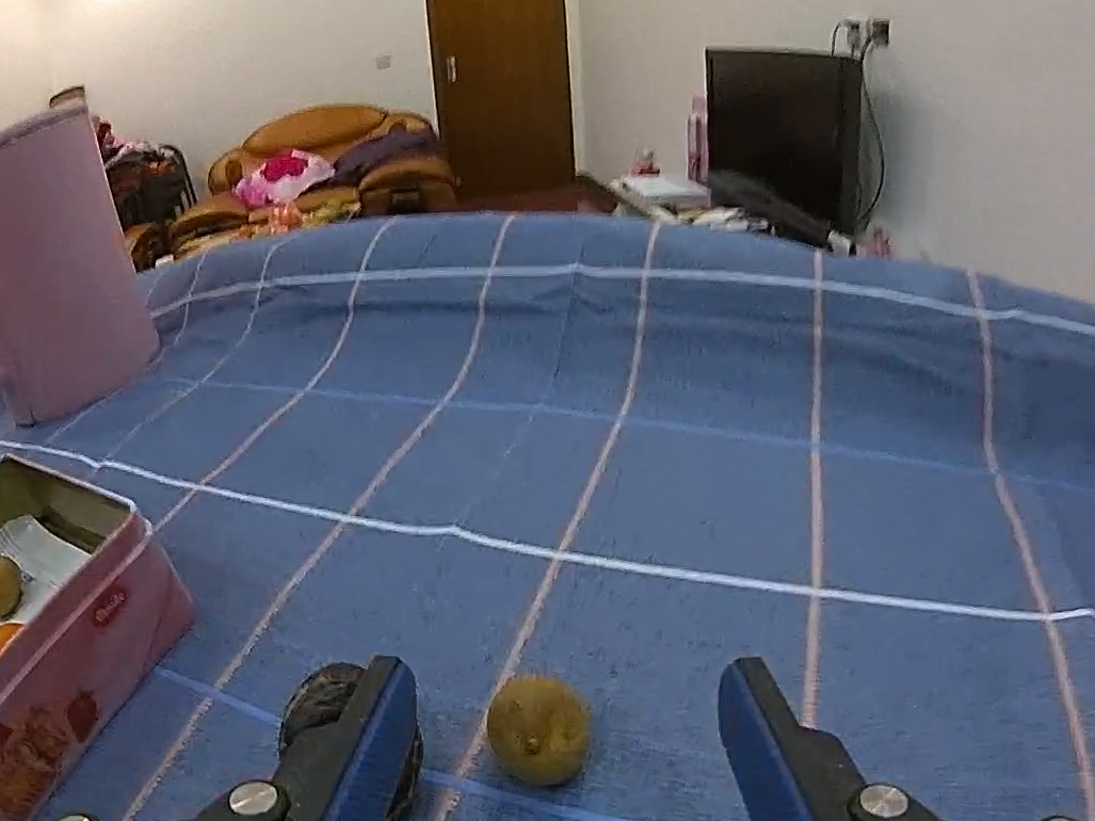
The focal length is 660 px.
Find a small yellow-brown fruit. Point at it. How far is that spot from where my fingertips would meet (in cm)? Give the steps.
Where the fingertips would meet: at (568, 680), depth: about 12.9 cm
Small yellow-brown fruit: at (540, 726), depth: about 15.3 cm
Forward = object depth - fingertip depth = 15.3 - 12.9 = 2.4 cm
Right of the fingertips: about -0.7 cm
Down from the fingertips: about 1.9 cm
Total distance = sqrt(forward^2 + right^2 + down^2) = sqrt(2.4^2 + (-0.7)^2 + 1.9^2) = 3.1 cm
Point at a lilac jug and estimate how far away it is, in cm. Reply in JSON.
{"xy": [21, 271], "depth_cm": 30.8}
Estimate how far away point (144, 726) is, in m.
0.174
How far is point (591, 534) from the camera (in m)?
0.238
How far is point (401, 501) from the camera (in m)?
0.260
